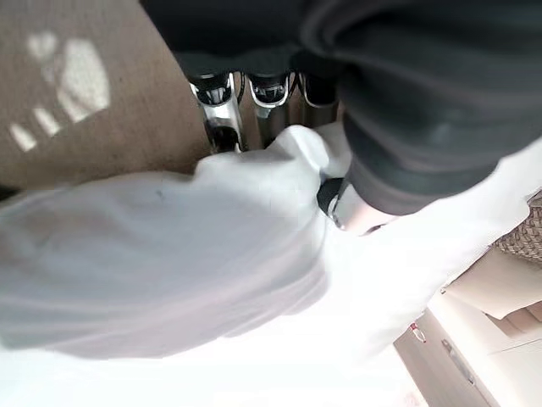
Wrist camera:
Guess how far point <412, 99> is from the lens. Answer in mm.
142 millimetres

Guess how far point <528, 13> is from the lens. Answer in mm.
93 millimetres

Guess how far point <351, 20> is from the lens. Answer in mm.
131 millimetres

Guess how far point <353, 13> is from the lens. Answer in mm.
128 millimetres

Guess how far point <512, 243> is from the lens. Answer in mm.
894 millimetres

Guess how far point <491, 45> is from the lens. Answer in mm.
107 millimetres

